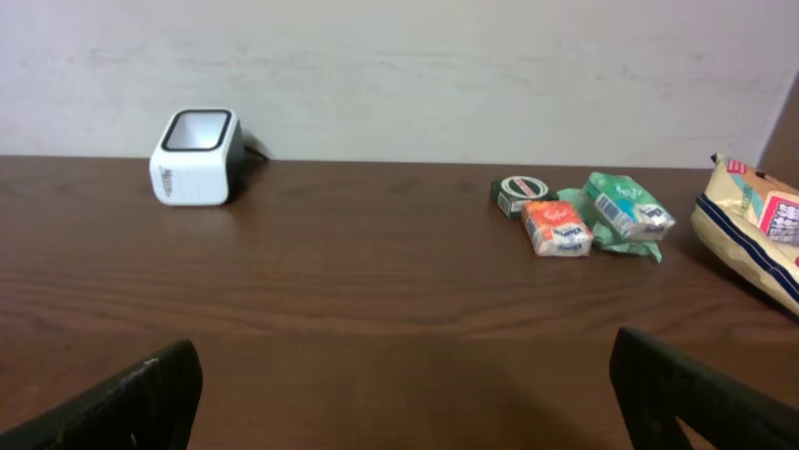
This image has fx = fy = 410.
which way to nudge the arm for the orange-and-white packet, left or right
right
